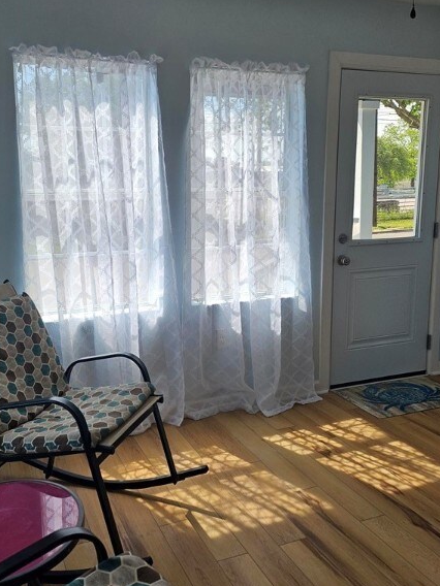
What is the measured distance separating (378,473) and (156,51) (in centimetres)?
249

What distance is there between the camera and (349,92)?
3.52 metres

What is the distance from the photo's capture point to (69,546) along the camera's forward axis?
1.42 m

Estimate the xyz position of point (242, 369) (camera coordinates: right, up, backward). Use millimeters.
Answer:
(135, -474, -3468)

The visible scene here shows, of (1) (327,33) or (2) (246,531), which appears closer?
(2) (246,531)

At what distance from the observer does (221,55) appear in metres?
3.13

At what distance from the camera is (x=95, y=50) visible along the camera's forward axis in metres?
2.84

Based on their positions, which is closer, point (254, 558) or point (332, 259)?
point (254, 558)

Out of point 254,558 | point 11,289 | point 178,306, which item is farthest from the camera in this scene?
point 178,306

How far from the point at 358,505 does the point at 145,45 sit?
2.54 m

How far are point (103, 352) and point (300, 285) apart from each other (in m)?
1.30

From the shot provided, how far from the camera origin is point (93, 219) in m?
2.92

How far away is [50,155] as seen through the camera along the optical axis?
2759mm

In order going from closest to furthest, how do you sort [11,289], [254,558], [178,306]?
[254,558] → [11,289] → [178,306]

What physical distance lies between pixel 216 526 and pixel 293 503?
1.26ft

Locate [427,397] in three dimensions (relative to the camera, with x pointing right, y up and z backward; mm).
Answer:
(1358, -685, -3744)

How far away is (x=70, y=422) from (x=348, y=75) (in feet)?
8.85

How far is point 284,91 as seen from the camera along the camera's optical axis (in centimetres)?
327

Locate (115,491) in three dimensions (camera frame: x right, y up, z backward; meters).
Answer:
(-0.49, -0.93, -2.62)

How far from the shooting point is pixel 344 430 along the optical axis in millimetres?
3260

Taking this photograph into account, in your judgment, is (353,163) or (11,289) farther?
(353,163)

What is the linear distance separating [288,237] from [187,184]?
2.46 feet

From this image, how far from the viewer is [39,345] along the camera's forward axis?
251 centimetres
